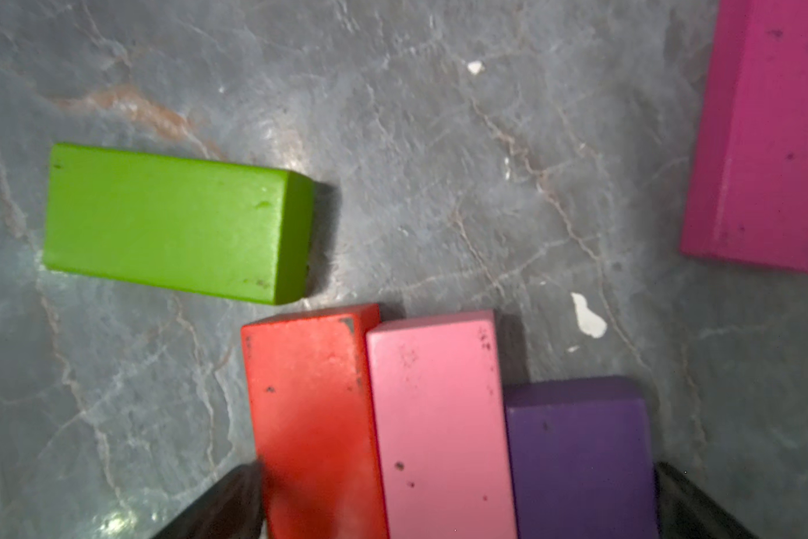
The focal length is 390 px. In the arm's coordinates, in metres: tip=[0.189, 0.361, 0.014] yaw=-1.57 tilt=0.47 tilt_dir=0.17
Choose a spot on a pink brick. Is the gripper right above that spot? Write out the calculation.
Pink brick: pixel (438, 444)
Where the gripper would land: (456, 483)
Gap right in the image: about -0.003 m
Gap up in the image: about 0.013 m
Image right, in the arm's axes = (cos(yaw), sin(yaw)) = (cos(-1.57), sin(-1.57)) = (0.001, -1.000)
Image up, in the arm's axes = (-sin(yaw), cos(yaw)) = (1.000, 0.001)
Move = gap right * image right + gap up * image up = -0.003 * (0.001, -1.000) + 0.013 * (1.000, 0.001) = (0.013, 0.003) m
Goal = tip + move = (0.189, 0.361) + (0.013, 0.003) = (0.202, 0.364) m
Distance to move = sqrt(0.013^2 + 0.003^2) = 0.013 m
Lined up (within 0.02 m)? 0.013 < 0.02, so yes
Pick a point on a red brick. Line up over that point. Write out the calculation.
Red brick: pixel (317, 444)
Where the gripper would land: (456, 483)
Gap right in the image: about -0.030 m
Gap up in the image: about 0.012 m
Image right, in the arm's axes = (cos(yaw), sin(yaw)) = (cos(-1.57), sin(-1.57)) = (0.001, -1.000)
Image up, in the arm's axes = (-sin(yaw), cos(yaw)) = (1.000, 0.001)
Move = gap right * image right + gap up * image up = -0.030 * (0.001, -1.000) + 0.012 * (1.000, 0.001) = (0.012, 0.030) m
Goal = tip + move = (0.189, 0.361) + (0.012, 0.030) = (0.201, 0.391) m
Distance to move = sqrt(0.012^2 + 0.030^2) = 0.032 m
Lined up before the move (within 0.02 m)? 0.032 >= 0.02, so no
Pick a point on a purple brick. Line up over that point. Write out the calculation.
Purple brick: pixel (578, 488)
Where the gripper would land: (456, 483)
Gap right in the image: about 0.027 m
Gap up in the image: about 0.005 m
Image right, in the arm's axes = (cos(yaw), sin(yaw)) = (cos(-1.57), sin(-1.57)) = (0.001, -1.000)
Image up, in the arm's axes = (-sin(yaw), cos(yaw)) = (1.000, 0.001)
Move = gap right * image right + gap up * image up = 0.027 * (0.001, -1.000) + 0.005 * (1.000, 0.001) = (0.005, -0.027) m
Goal = tip + move = (0.189, 0.361) + (0.005, -0.027) = (0.194, 0.334) m
Distance to move = sqrt(0.005^2 + (-0.027)^2) = 0.027 m
Lined up before the move (within 0.02 m)? 0.027 >= 0.02, so no
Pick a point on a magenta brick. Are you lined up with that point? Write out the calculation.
Magenta brick: pixel (789, 106)
Where the gripper would land: (456, 483)
Gap right in the image: about 0.068 m
Gap up in the image: about 0.080 m
Image right, in the arm's axes = (cos(yaw), sin(yaw)) = (cos(-1.57), sin(-1.57)) = (0.001, -1.000)
Image up, in the arm's axes = (-sin(yaw), cos(yaw)) = (1.000, 0.001)
Move = gap right * image right + gap up * image up = 0.068 * (0.001, -1.000) + 0.080 * (1.000, 0.001) = (0.080, -0.068) m
Goal = tip + move = (0.189, 0.361) + (0.080, -0.068) = (0.269, 0.293) m
Distance to move = sqrt(0.080^2 + (-0.068)^2) = 0.105 m
Lined up (within 0.02 m)? 0.105 >= 0.02, so no
